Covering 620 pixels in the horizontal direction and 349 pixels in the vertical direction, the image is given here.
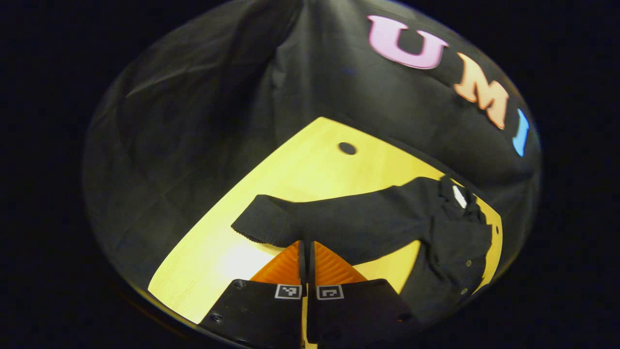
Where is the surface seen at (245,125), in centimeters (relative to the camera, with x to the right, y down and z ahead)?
(-25.3, -22.8, 53.8)

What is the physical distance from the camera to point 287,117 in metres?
0.740

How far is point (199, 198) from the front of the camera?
0.433 metres

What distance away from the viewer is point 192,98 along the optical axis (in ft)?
0.828

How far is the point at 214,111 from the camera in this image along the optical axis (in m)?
0.355

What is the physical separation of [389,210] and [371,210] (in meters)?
0.040

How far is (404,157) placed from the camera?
39.5 centimetres

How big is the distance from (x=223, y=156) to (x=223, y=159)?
0.49 inches

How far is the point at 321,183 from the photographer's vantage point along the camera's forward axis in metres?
0.283

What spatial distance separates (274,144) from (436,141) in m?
0.798

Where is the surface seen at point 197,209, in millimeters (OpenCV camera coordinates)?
(-401, 133, 429)

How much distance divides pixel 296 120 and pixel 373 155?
20.57 inches

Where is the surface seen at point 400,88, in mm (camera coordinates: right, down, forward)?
(344, -376, 417)

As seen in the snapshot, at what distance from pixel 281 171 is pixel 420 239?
314 mm

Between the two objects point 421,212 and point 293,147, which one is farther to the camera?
point 293,147

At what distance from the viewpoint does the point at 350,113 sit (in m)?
0.601

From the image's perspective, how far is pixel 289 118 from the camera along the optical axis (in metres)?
0.751

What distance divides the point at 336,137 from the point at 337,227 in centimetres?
28.2

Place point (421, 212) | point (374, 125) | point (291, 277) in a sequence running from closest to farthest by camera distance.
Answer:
point (291, 277) → point (421, 212) → point (374, 125)

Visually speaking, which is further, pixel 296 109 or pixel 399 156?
pixel 296 109

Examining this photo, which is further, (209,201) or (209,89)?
(209,201)

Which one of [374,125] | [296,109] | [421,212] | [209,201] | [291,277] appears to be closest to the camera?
[291,277]

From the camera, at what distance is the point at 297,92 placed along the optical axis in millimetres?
622
